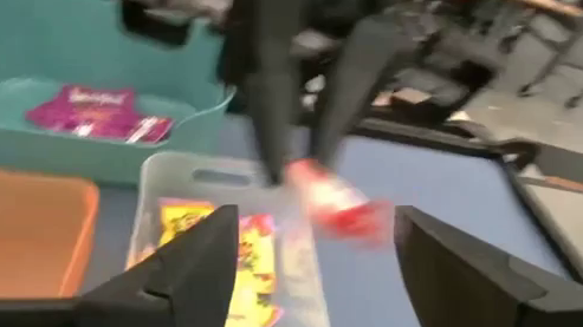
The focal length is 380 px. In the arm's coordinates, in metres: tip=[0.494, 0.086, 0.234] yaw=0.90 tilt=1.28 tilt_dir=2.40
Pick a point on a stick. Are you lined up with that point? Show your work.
Stick: at (332, 207)
Spot straight below the gripper: (319, 220)
Offset right in the image ≈ 0.004 m
Offset up in the image ≈ 0.005 m
Image right, in the arm's axes = (cos(yaw), sin(yaw)) = (cos(0.90), sin(0.90)) = (0.622, 0.783)
Image up, in the arm's axes = (-sin(yaw), cos(yaw)) = (-0.783, 0.622)
Move = offset right × image right + offset up × image up = 0.004 × (0.622, 0.783) + 0.005 × (-0.783, 0.622) = (-0.001, 0.006) m
New position = tip + move = (0.494, 0.086) + (-0.001, 0.006) = (0.493, 0.092) m
Distance to move = √((-0.001)² + 0.006²) = 0.006 m
Lined up (within 0.02 m)? 0.006 < 0.02, so yes
